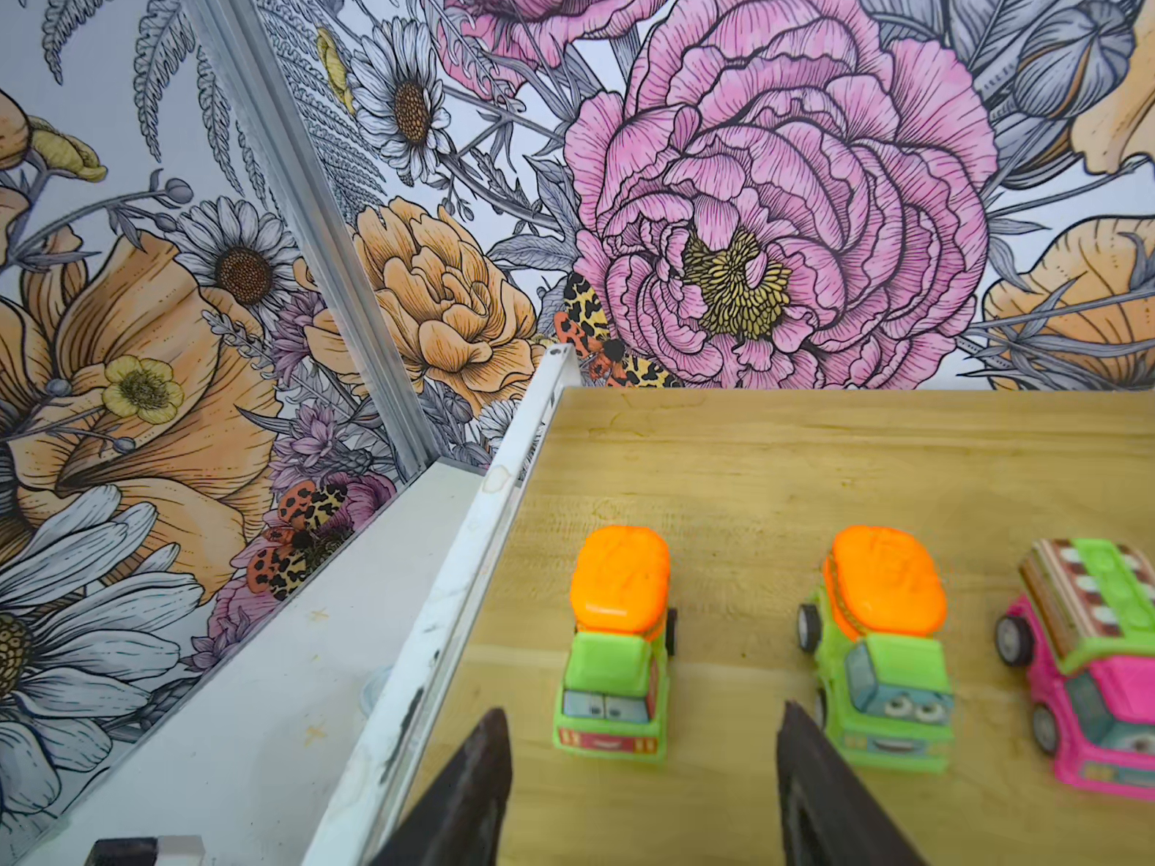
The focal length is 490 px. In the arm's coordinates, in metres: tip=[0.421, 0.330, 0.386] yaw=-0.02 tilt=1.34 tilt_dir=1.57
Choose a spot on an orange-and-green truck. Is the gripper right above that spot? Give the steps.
Orange-and-green truck: pixel (609, 706)
Spot straight below the gripper: (650, 810)
Error right in the image ≈ -0.008 m
Error up in the image ≈ 0.014 m
Image right, in the arm's axes = (cos(yaw), sin(yaw)) = (cos(-0.02), sin(-0.02)) = (1.000, -0.020)
Image up, in the arm's axes = (-sin(yaw), cos(yaw)) = (0.020, 1.000)
Move = error right * image right + error up * image up = -0.008 * (1.000, -0.020) + 0.014 * (0.020, 1.000) = (-0.008, 0.014) m
New position = tip + move = (0.421, 0.330) + (-0.008, 0.014) = (0.413, 0.344) m
Distance to move = sqrt((-0.008)^2 + 0.014^2) = 0.016 m
Lined up (within 0.02 m)? 0.016 < 0.02, so yes
